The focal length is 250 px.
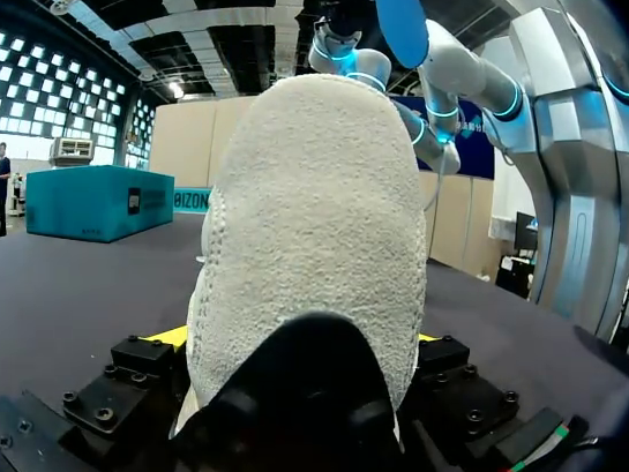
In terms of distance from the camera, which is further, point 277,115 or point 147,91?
point 147,91

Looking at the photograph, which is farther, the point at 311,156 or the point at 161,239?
the point at 161,239

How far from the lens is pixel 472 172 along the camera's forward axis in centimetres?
160.7

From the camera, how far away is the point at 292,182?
62 millimetres

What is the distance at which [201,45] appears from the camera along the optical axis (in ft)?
12.893

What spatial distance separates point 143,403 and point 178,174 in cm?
270.0

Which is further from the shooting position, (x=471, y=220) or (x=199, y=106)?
(x=471, y=220)

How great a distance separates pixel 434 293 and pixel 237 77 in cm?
753.2

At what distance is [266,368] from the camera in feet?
0.163

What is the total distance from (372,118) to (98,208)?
0.458 metres

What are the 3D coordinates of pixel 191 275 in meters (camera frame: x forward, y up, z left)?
(0.255, -0.046, 0.142)

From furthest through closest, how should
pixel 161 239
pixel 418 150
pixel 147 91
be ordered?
pixel 147 91
pixel 418 150
pixel 161 239

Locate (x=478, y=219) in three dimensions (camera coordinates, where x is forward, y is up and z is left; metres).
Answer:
(2.357, 0.177, -1.901)

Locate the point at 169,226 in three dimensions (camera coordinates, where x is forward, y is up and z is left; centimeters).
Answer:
(54.9, 2.3, 37.3)

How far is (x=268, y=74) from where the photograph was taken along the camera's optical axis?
568.8 cm

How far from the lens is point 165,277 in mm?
233

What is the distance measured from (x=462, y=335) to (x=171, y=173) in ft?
9.032

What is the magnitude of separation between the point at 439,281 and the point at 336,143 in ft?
1.094

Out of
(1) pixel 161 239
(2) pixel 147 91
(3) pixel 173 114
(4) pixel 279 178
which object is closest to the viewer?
(4) pixel 279 178

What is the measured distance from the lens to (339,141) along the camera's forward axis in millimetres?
63

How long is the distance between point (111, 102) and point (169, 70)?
2.042 meters

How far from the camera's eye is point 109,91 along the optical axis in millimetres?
4273

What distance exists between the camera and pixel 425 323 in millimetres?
194
